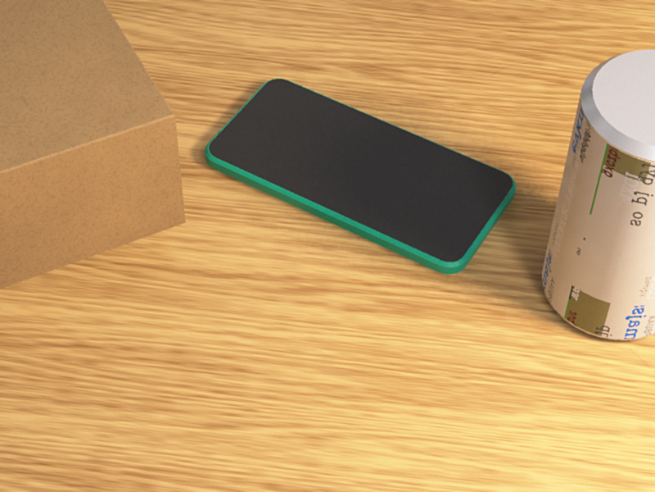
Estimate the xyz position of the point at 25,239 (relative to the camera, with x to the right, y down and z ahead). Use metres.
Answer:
(-0.137, -0.003, 0.605)

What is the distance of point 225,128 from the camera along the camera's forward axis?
0.682 m

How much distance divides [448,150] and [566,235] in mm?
112

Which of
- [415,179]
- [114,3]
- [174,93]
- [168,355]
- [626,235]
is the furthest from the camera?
[114,3]

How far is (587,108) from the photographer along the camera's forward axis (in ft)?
1.753

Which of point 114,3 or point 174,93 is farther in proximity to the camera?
point 114,3

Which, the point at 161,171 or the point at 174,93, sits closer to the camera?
the point at 161,171

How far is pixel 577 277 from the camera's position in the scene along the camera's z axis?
58.6cm

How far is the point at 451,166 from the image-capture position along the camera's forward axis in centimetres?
66.7

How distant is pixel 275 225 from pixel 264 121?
0.213 ft

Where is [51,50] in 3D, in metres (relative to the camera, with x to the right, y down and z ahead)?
(-0.128, -0.091, 0.621)

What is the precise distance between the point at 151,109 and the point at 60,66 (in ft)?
0.173

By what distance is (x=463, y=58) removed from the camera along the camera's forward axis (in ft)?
2.403

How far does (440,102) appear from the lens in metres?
0.709

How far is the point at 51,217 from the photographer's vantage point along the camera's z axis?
1.981ft

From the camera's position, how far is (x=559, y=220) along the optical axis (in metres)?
0.584
